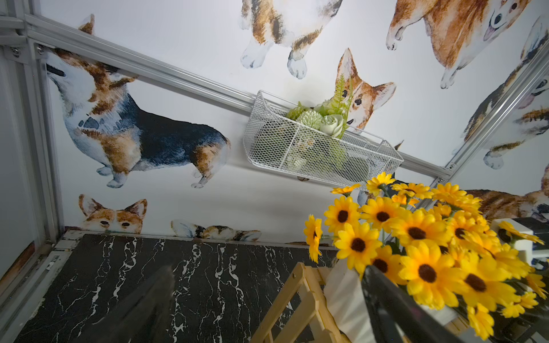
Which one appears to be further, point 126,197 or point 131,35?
point 126,197

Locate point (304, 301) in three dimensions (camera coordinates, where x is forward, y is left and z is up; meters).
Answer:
(0.246, -0.046, -0.161)

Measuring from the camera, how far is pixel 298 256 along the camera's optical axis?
0.685m

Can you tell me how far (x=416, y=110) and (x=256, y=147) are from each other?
0.540 meters

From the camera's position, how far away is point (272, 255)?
64.1cm

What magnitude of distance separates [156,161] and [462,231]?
1.769ft

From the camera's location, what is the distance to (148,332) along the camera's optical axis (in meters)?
0.073

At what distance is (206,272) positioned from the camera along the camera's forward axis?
0.514m

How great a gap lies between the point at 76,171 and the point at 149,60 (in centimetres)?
30.0

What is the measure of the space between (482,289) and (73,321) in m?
0.581

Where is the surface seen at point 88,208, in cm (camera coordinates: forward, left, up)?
(47.7, 44.8, -9.5)

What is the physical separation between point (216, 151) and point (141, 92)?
19.4cm

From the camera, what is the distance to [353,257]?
0.164 m

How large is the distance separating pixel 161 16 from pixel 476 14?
2.409 ft

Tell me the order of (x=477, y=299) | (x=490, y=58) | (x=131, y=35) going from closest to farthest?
(x=477, y=299) → (x=131, y=35) → (x=490, y=58)

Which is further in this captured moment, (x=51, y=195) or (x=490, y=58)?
(x=490, y=58)

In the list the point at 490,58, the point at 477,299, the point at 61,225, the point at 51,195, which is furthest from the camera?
the point at 490,58

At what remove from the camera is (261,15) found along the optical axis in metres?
0.381

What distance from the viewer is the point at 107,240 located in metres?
0.482

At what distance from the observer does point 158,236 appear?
1.798 feet

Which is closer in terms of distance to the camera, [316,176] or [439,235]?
[439,235]

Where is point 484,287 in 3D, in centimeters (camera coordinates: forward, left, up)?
(14.1, -16.0, -8.3)

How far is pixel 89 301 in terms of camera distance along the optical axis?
0.378 metres
